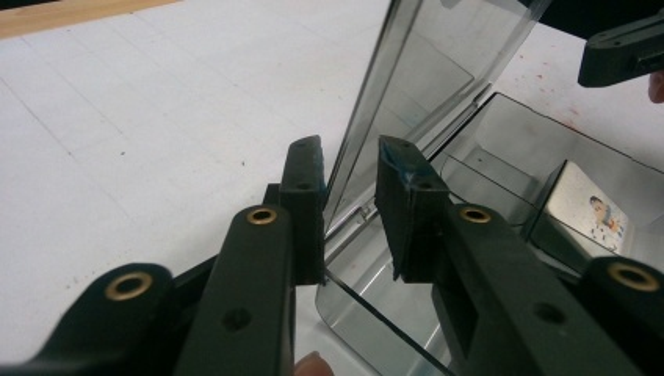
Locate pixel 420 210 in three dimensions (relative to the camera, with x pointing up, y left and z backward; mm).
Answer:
(-5, -20, -79)

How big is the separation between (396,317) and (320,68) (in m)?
0.223

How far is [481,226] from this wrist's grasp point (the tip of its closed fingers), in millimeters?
47

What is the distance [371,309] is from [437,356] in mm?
60

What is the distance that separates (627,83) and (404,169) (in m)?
0.430

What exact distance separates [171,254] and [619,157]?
0.266 metres

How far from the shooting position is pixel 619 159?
0.688 ft

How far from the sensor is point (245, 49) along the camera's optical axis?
0.307 m

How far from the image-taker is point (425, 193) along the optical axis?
78 millimetres

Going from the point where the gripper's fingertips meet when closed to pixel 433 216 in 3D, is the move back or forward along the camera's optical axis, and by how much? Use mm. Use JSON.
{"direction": "back", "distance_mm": 28}

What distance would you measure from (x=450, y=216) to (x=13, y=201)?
8.51 inches

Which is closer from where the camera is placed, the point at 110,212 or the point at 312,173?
the point at 312,173

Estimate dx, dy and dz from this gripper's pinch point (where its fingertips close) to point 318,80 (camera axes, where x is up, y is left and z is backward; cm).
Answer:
(8.7, 1.6, -18.1)

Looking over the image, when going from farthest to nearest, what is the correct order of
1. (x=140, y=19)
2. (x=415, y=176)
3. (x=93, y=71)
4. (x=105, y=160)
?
(x=140, y=19), (x=93, y=71), (x=105, y=160), (x=415, y=176)

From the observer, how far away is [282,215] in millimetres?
75

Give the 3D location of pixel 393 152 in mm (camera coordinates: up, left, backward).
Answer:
(10, -17, -96)

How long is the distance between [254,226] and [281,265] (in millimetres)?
14

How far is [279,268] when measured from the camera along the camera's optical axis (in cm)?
6.1

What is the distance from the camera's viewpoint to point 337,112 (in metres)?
0.264

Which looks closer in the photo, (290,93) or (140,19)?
(290,93)

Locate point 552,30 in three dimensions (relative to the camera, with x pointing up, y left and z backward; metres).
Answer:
(0.209, -0.291, -0.446)

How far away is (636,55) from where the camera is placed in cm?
17.1

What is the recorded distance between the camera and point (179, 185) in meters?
0.197

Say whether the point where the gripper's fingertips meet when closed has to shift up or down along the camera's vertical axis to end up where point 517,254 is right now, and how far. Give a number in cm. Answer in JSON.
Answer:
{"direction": "down", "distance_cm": 1.7}

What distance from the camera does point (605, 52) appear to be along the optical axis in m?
0.171

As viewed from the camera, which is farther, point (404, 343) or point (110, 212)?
point (110, 212)

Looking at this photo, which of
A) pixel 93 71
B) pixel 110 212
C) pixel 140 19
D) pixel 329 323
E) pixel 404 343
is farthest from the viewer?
pixel 140 19
